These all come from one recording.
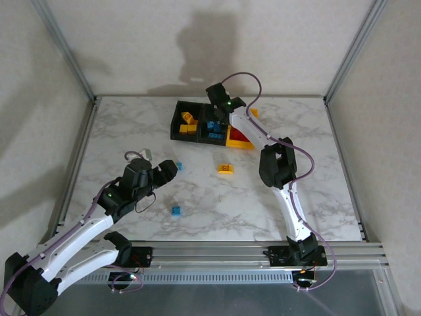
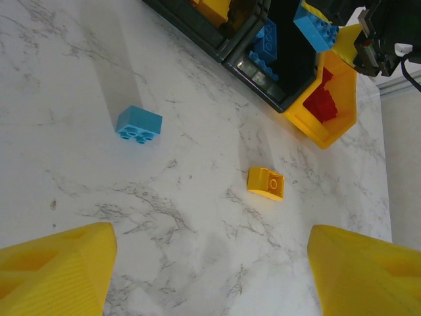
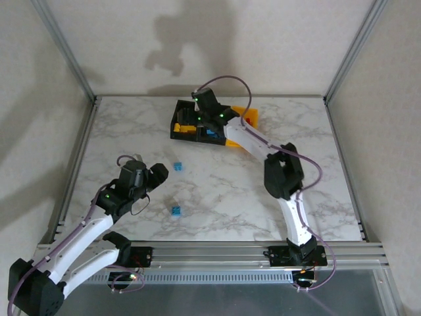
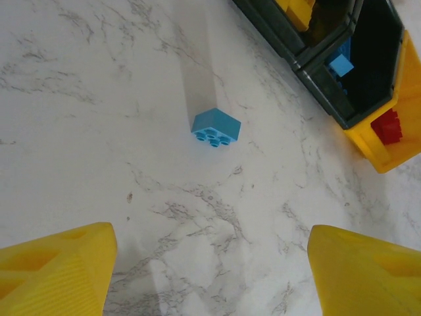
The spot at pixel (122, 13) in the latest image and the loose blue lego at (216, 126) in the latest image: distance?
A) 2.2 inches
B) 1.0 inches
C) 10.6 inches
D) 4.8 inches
D
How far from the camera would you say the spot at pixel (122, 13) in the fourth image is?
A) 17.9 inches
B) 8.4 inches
B
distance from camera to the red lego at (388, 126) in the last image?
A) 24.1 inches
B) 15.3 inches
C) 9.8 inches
B
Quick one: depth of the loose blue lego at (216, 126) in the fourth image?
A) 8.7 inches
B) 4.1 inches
A
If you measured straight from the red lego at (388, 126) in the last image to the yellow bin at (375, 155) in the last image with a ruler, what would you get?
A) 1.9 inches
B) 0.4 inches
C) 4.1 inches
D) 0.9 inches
A
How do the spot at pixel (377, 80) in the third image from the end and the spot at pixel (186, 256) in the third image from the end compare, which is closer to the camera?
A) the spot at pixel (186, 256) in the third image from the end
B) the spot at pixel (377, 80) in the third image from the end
A
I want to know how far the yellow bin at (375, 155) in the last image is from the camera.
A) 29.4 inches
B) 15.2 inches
B
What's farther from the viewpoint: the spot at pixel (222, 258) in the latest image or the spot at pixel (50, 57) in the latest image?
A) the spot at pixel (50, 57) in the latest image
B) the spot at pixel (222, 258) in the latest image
B
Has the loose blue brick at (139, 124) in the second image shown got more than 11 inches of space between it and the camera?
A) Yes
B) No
B
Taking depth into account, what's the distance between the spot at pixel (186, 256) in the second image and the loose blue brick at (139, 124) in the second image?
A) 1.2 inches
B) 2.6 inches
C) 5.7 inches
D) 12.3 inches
C
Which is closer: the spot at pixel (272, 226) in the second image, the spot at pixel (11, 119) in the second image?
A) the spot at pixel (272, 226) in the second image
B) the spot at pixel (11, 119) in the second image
B
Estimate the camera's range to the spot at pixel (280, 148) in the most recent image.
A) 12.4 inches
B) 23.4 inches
A
